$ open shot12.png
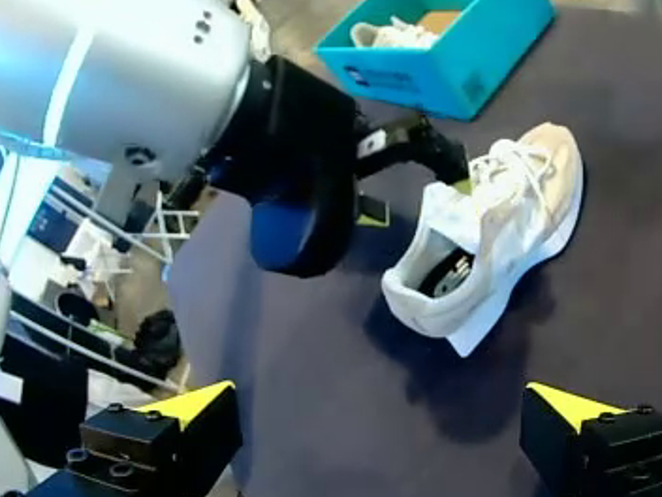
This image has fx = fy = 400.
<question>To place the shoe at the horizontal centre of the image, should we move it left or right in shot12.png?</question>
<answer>Left</answer>
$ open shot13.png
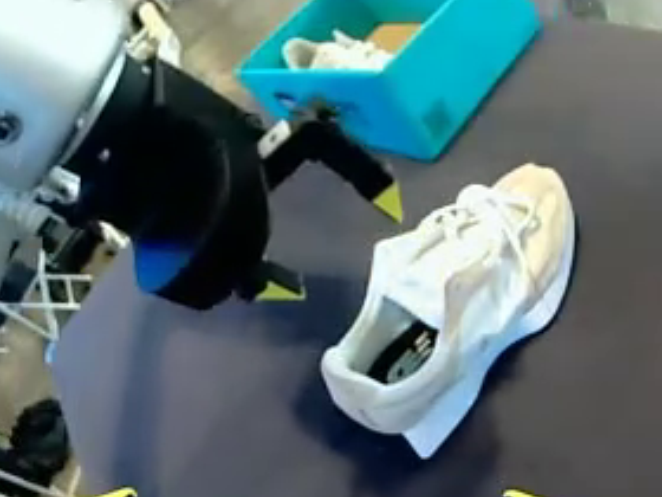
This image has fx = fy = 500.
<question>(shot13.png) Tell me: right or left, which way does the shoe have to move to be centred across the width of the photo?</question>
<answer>Left</answer>
